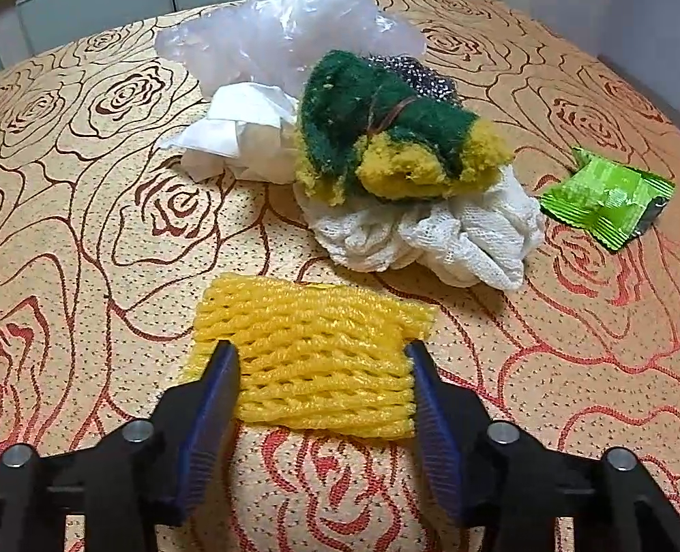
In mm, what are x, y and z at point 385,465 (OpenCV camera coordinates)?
(14, 56, 115)

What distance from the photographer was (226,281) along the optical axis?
0.465ft

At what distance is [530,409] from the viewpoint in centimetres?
12.4

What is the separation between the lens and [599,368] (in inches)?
5.15

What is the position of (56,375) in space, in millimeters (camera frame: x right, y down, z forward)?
(-104, 39, 128)

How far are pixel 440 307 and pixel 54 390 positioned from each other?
5.71 inches

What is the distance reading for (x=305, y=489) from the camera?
0.11 m

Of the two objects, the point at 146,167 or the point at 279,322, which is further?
the point at 146,167

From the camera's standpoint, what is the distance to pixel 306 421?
0.385ft

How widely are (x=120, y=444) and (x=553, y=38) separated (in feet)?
1.53

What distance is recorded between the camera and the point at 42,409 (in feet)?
0.39

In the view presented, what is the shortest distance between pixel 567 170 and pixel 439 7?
0.974ft

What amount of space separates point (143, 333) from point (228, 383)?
5.3 centimetres

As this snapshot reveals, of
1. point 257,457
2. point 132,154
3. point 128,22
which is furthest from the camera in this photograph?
point 128,22

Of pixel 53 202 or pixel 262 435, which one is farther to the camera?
pixel 53 202

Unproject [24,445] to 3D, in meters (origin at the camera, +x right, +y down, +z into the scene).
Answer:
(-0.064, 0.036, 0.063)

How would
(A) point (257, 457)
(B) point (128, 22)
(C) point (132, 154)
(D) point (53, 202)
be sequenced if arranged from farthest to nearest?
(B) point (128, 22) → (C) point (132, 154) → (D) point (53, 202) → (A) point (257, 457)

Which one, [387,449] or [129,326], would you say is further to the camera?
[129,326]

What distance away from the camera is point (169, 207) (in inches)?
7.19

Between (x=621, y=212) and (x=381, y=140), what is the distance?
0.12m

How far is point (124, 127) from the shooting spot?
0.23 m

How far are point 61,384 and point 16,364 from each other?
2.8 centimetres

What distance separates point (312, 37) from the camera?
0.17m
